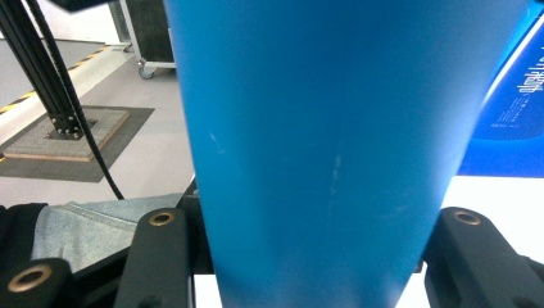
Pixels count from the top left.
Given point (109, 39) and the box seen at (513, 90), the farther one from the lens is point (109, 39).
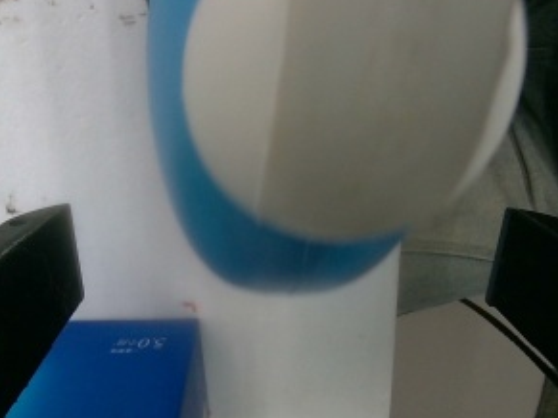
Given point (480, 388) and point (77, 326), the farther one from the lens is point (480, 388).
